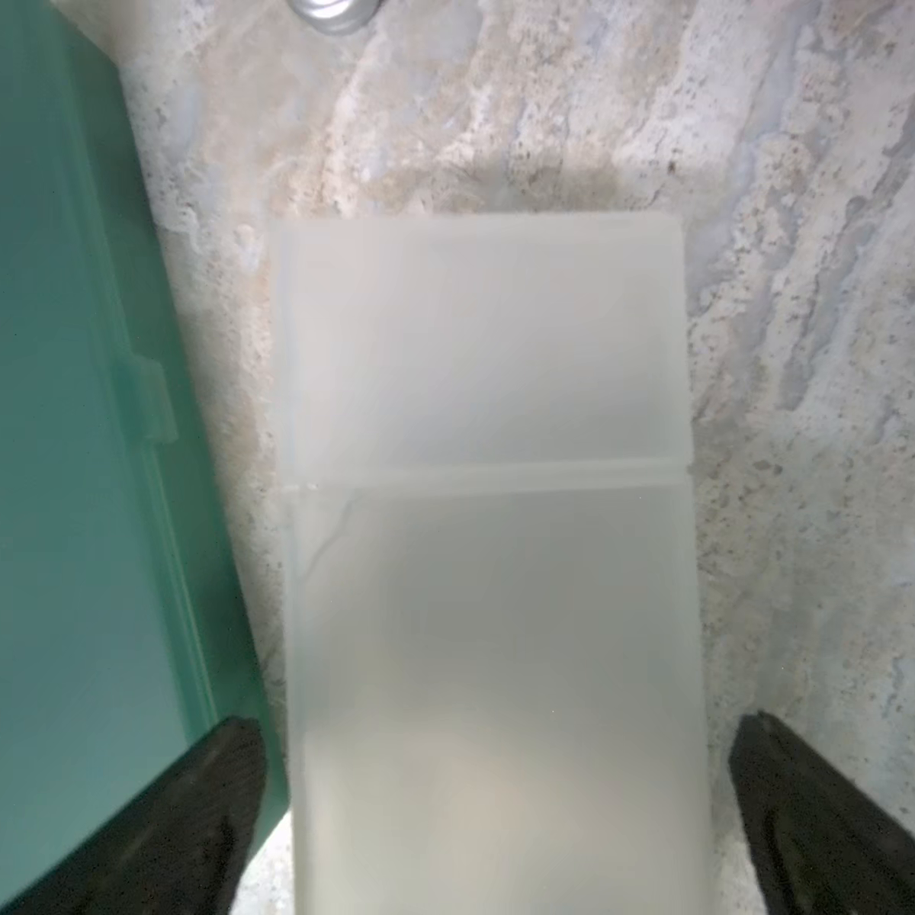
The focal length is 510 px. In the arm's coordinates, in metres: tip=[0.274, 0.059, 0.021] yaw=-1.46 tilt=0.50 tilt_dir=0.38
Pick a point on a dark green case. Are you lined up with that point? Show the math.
Dark green case: at (72, 640)
Where the gripper would land: (503, 692)
Gap right in the image ≈ -0.088 m
Gap up in the image ≈ 0.013 m
Image right, in the arm's axes = (cos(yaw), sin(yaw)) = (cos(-1.46), sin(-1.46)) = (0.111, -0.994)
Image up, in the arm's axes = (-sin(yaw), cos(yaw)) = (0.994, 0.111)
Move = gap right × image right + gap up × image up = -0.088 × (0.111, -0.994) + 0.013 × (0.994, 0.111) = (0.003, 0.089) m
New position = tip + move = (0.274, 0.059) + (0.003, 0.089) = (0.277, 0.148) m
Length of the move = √(0.003² + 0.089²) = 0.089 m
Lined up (within 0.02 m)? 0.089 ≥ 0.02, so no
